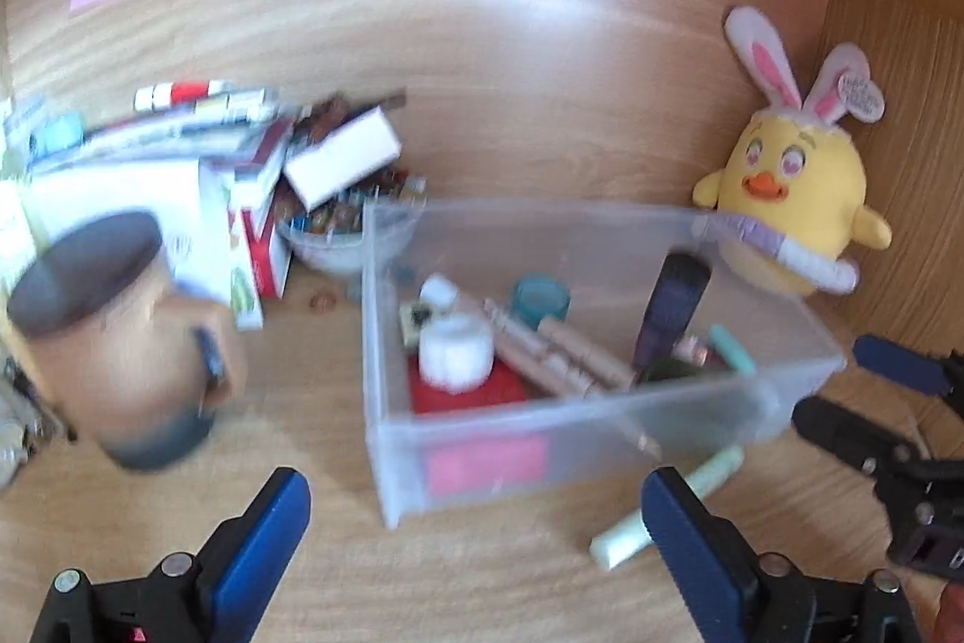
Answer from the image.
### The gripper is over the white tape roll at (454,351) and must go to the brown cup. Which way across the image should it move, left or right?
left

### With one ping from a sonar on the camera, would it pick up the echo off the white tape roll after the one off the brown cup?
yes

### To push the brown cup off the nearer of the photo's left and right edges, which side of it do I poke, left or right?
right

